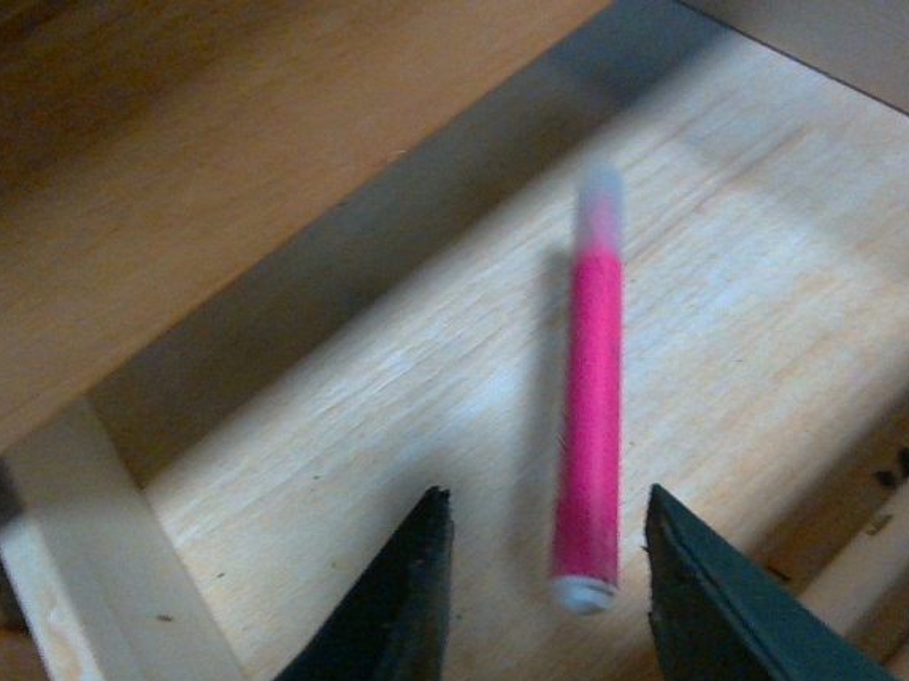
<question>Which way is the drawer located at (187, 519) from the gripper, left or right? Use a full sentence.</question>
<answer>To grasp the drawer located at (187, 519), the jaws have to slide left.</answer>
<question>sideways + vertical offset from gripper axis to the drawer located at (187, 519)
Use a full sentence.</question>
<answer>The alignment correction needed for the drawer located at (187, 519) in the gripper's frame is 11.6 cm left and 9.0 cm down.</answer>
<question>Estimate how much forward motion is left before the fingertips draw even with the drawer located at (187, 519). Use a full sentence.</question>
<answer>The drawer located at (187, 519) lies ahead of the gripper tips, along the gripper axis, by 10.3 cm.</answer>
